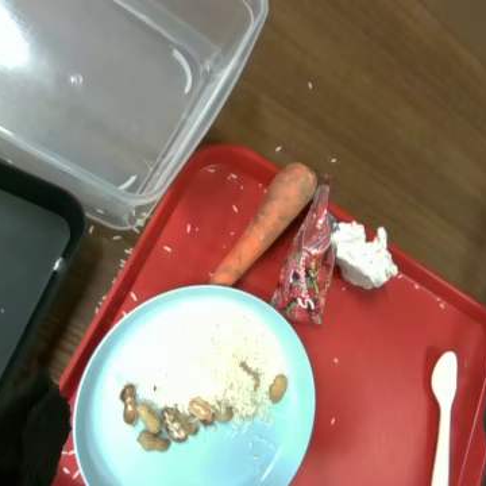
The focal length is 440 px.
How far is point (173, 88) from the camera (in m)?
0.374
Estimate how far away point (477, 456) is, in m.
0.447
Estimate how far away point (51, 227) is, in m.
0.318
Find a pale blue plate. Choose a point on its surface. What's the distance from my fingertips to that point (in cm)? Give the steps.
Where the fingertips would meet: at (271, 399), depth ≈ 9.5 cm
Pale blue plate: at (228, 456), depth ≈ 34.4 cm
Ahead = object depth - fingertip depth = 34.4 - 9.5 = 24.9 cm
Right of the fingertips ≈ -3.7 cm
Down from the fingertips ≈ 13.4 cm
Straight-line distance = √(ahead² + right² + down²) = √(24.9² + (-3.7)² + 13.4²) = 28.5 cm
